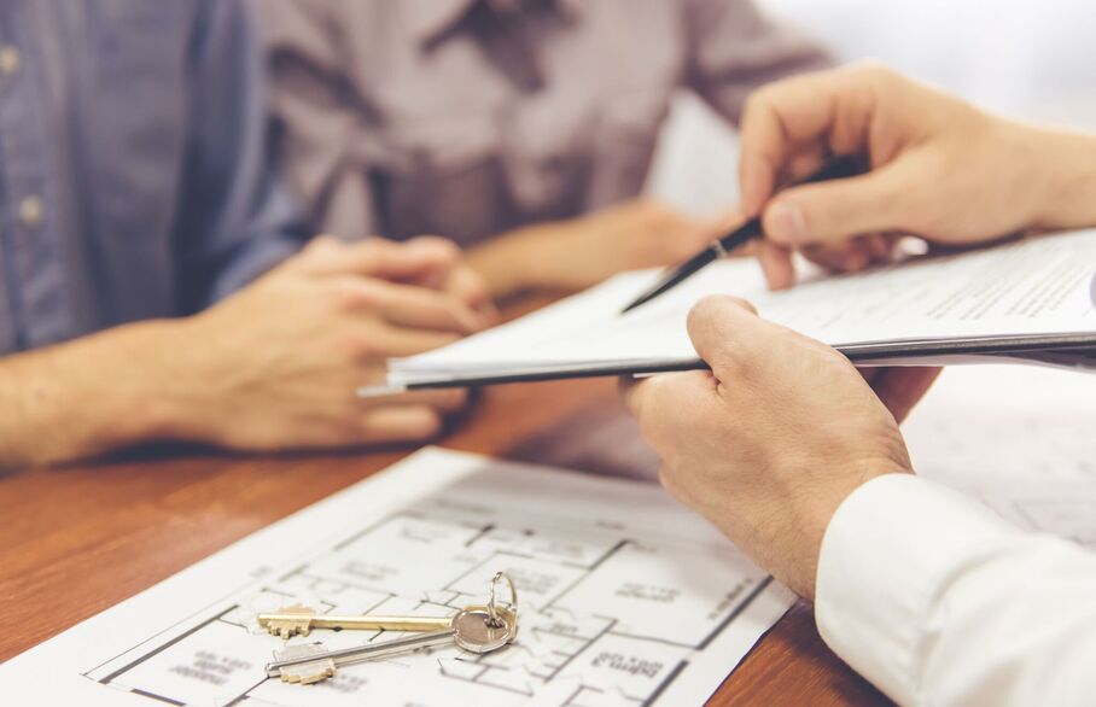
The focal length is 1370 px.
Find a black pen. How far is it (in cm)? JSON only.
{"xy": [736, 237], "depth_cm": 58.0}
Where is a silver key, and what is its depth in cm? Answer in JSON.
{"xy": [459, 632], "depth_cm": 42.0}
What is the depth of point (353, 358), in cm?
59.7
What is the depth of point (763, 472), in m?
0.425
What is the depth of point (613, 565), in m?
0.462
